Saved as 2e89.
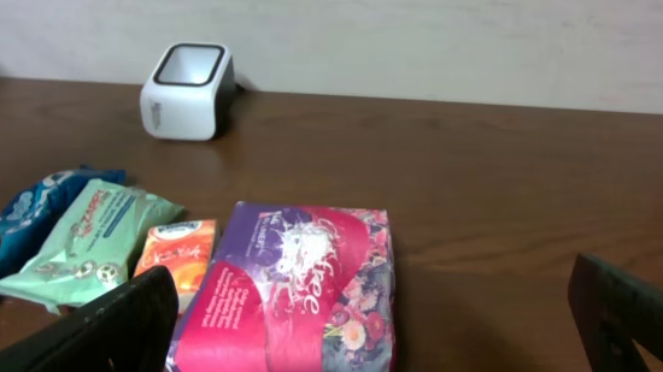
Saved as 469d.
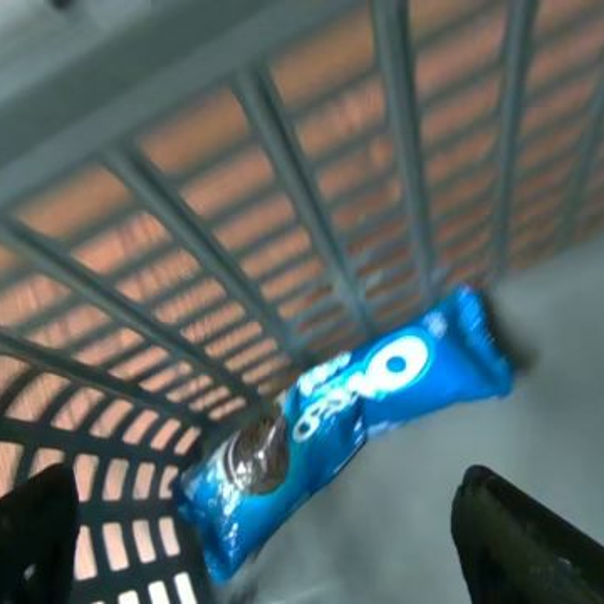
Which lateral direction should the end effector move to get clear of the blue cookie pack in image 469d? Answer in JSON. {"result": "left"}
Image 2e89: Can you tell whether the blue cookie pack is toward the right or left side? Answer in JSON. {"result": "left"}
